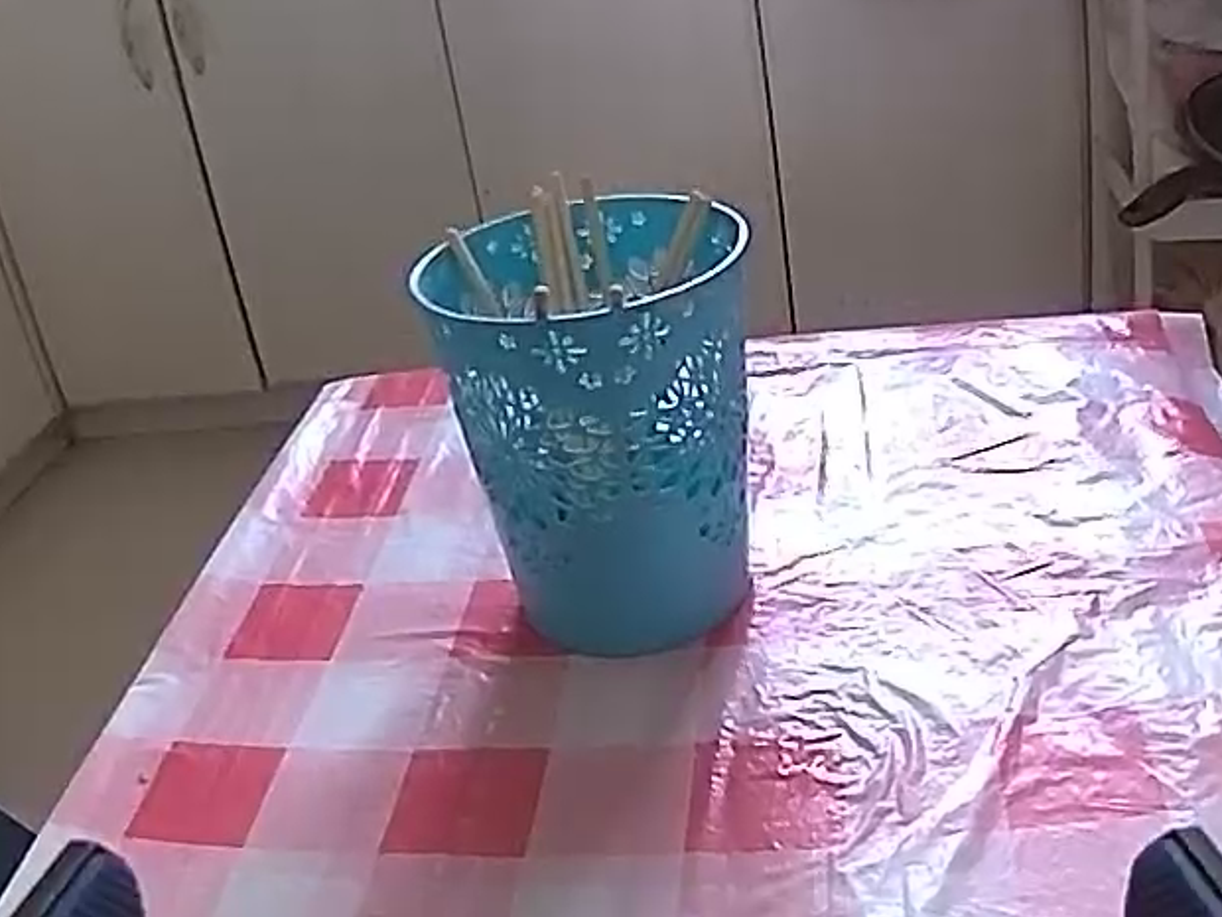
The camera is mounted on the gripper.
(1) Can the hand, opened 6.2 inches, get around the blue basket at pixel (x=600, y=458)?
Solution: yep
(2) The blue basket at pixel (x=600, y=458), length end to end? Round it.
Solution: around 8 inches
(3) distance from camera to the table at pixel (x=836, y=813)? Round it.
Solution: around 16 inches
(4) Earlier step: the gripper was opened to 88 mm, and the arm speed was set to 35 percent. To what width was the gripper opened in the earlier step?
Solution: The gripper was opened to 88 mm.
(5) How much distance separates the camera from the blue basket at pixel (x=600, y=458)? Round it.
Solution: around 17 inches
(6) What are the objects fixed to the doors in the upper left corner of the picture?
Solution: Cabinet door handles
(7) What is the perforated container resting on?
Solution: A table with a checkered covering
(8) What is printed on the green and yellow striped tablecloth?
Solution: The tablecloth is red and white checkered.
